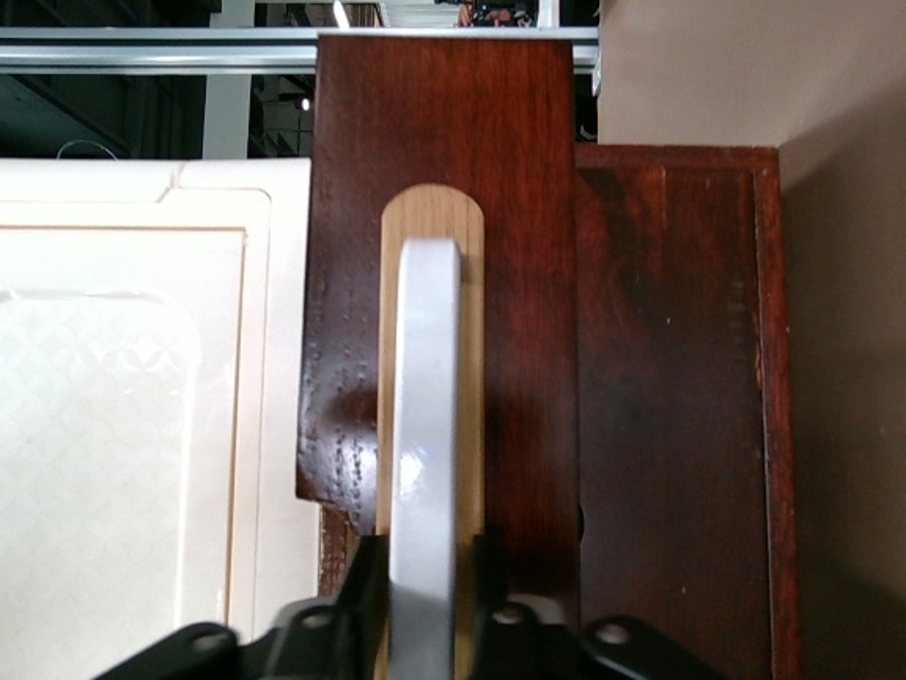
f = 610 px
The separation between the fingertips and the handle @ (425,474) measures 1.3 in.
